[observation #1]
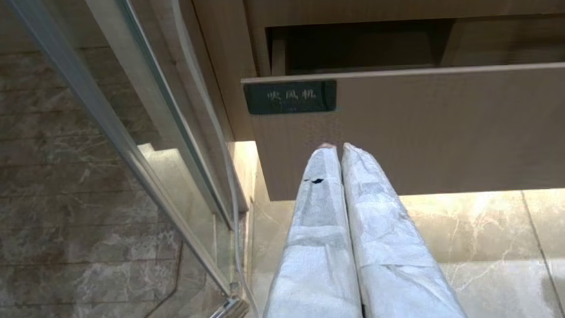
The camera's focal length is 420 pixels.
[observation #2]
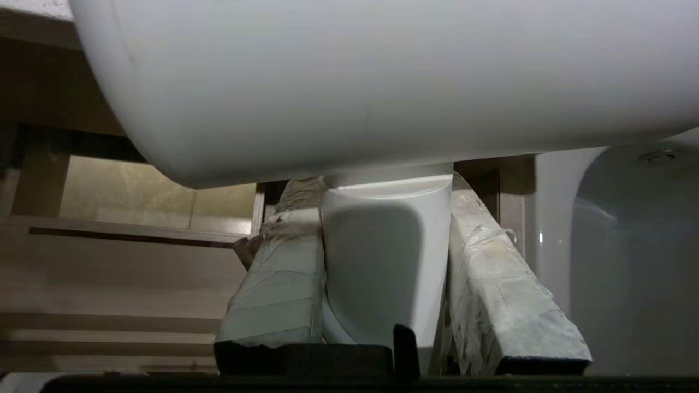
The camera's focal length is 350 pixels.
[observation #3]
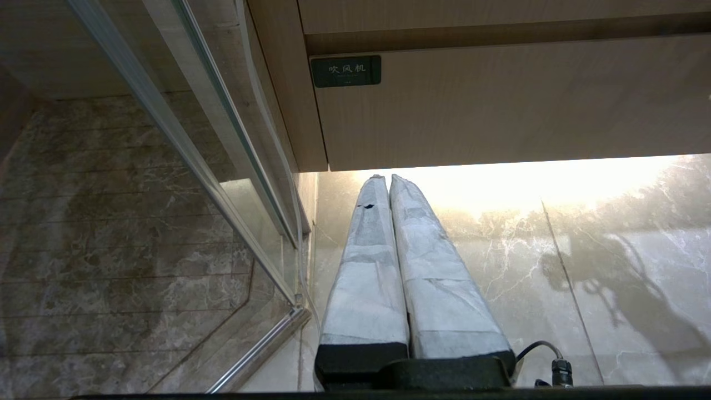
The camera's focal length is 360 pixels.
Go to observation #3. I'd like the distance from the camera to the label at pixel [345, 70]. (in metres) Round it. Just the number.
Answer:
0.46
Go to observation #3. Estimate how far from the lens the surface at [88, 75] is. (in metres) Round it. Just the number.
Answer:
0.85
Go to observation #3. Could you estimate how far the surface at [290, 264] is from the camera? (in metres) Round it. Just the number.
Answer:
0.62
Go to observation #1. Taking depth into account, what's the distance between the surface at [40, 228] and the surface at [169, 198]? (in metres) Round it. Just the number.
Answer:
0.41
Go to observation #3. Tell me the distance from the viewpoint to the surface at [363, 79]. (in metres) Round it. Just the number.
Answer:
0.47
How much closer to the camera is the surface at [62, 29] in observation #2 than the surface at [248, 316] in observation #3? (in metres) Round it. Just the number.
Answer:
0.36
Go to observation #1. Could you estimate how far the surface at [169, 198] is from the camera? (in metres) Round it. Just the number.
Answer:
0.43
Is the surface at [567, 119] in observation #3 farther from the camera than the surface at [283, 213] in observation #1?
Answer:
Nope.
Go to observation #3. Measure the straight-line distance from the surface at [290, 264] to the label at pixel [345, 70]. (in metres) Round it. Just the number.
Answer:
0.33
